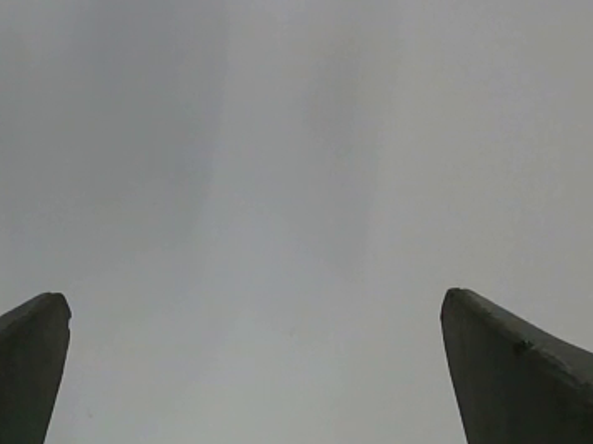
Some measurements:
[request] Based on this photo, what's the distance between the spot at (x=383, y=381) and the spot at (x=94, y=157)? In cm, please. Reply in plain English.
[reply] Measured point to point, the spot at (x=383, y=381) and the spot at (x=94, y=157) are 16.0 cm apart.
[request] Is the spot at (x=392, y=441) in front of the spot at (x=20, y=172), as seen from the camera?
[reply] No
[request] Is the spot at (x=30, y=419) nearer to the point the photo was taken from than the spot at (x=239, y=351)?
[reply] Yes
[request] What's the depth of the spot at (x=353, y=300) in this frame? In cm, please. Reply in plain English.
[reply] The photo places the spot at (x=353, y=300) at a depth of 28.6 cm.
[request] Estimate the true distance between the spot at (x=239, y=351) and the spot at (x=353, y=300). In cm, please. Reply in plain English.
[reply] distance from the spot at (x=239, y=351) to the spot at (x=353, y=300) is roughly 5.5 cm
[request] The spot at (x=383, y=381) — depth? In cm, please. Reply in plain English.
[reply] From the viewpoint of this photo, the spot at (x=383, y=381) is 29.4 cm away.
